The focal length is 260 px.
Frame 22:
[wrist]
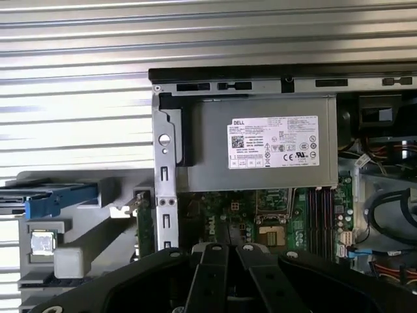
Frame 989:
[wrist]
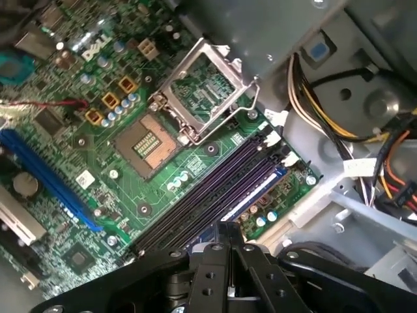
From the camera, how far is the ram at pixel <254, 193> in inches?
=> about 7.4 inches
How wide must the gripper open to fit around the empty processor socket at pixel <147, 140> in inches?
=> about 1.6 inches
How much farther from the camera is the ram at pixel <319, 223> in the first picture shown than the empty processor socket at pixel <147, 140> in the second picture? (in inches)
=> 6.1 inches
